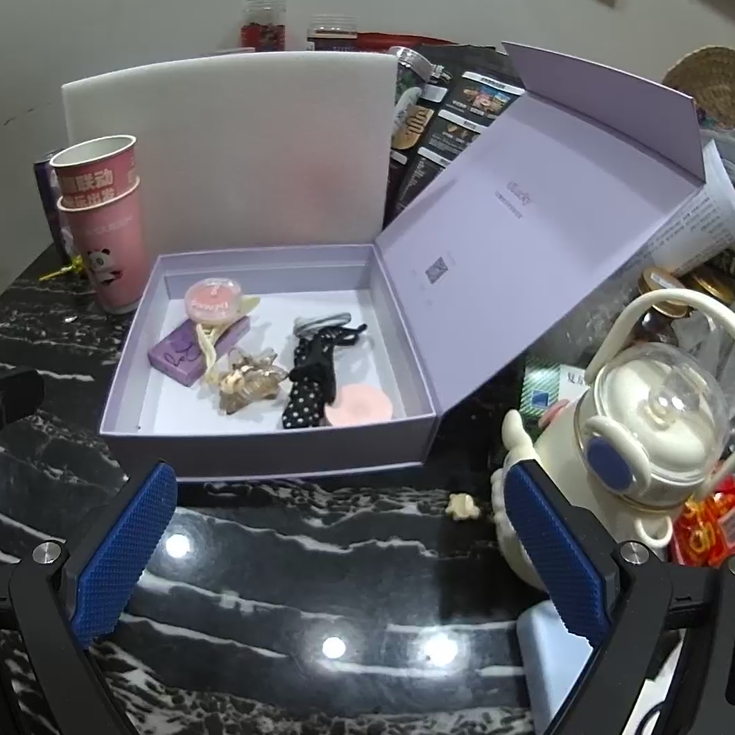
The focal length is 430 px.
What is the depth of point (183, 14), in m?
0.45
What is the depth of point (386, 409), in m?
0.31
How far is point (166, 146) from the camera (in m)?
0.36
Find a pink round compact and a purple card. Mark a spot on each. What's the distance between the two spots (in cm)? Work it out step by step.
Pink round compact: pixel (358, 404), depth ≈ 31.4 cm
Purple card: pixel (177, 354), depth ≈ 35.1 cm
Offset across the image ≈ 15.8 cm
Depth offset = 35.1 − 31.4 = 3.7 cm
Distance = √(offset across the image² + depth offset²) = √(15.8² + 3.7²) = 16.2 cm
